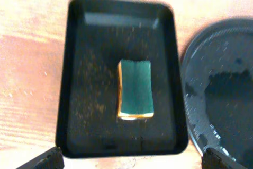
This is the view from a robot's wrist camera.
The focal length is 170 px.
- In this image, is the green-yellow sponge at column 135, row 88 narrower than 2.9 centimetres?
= no
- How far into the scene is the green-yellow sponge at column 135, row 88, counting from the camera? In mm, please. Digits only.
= 271
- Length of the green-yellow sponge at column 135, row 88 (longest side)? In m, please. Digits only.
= 0.095
